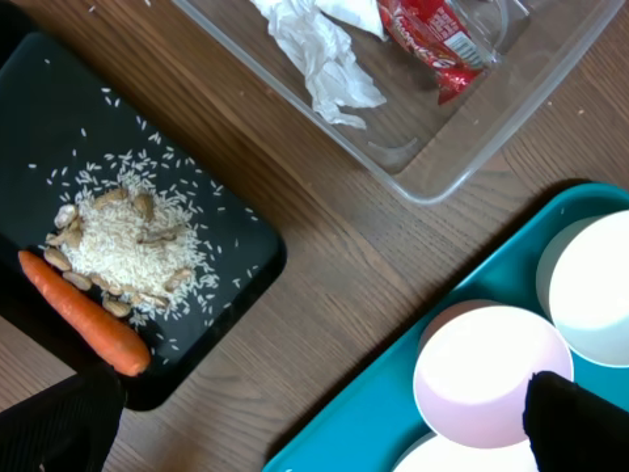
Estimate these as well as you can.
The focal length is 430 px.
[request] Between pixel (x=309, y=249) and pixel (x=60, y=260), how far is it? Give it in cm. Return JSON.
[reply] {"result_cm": 19.7}
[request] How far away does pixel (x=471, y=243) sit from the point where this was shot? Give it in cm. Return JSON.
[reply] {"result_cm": 34.5}
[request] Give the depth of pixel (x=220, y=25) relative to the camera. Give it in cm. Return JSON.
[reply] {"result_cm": 31.6}
